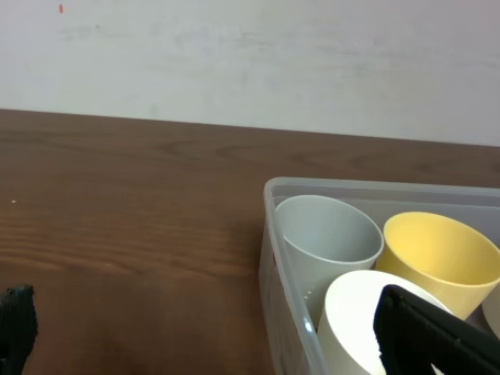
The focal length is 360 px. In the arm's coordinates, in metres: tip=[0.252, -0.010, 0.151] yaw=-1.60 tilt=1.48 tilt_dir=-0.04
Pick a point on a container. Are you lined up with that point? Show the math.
Container: at (286, 265)
Where the gripper would land, going straight down: below the image
Offset right in the image ≈ 0.057 m
Offset up in the image ≈ 0.089 m
Image right, in the arm's axes = (cos(yaw), sin(yaw)) = (cos(-1.60), sin(-1.60)) = (-0.029, -1.000)
Image up, in the arm's axes = (-sin(yaw), cos(yaw)) = (1.000, -0.029)
Move = offset right · image right + offset up · image up = 0.057 · (-0.029, -1.000) + 0.089 · (1.000, -0.029) = (0.087, -0.060) m
Target = tip + move = (0.252, -0.010) + (0.087, -0.060) = (0.339, -0.070) m
Length of the move = √(0.087² + (-0.060)²) = 0.106 m
Lined up (within 0.02 m)? 0.106 ≥ 0.02, so no
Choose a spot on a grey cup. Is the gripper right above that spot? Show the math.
Grey cup: at (327, 238)
Where the gripper would land, going straight down: below the image
Offset right in the image ≈ 0.114 m
Offset up in the image ≈ 0.162 m
Image right, in the arm's axes = (cos(yaw), sin(yaw)) = (cos(-1.60), sin(-1.60)) = (-0.029, -1.000)
Image up, in the arm's axes = (-sin(yaw), cos(yaw)) = (1.000, -0.029)
Move = offset right · image right + offset up · image up = 0.114 · (-0.029, -1.000) + 0.162 · (1.000, -0.029) = (0.159, -0.119) m
Target = tip + move = (0.252, -0.010) + (0.159, -0.119) = (0.411, -0.129) m
Length of the move = √(0.159² + (-0.119)²) = 0.199 m
Lined up (within 0.02 m)? 0.199 ≥ 0.02, so no
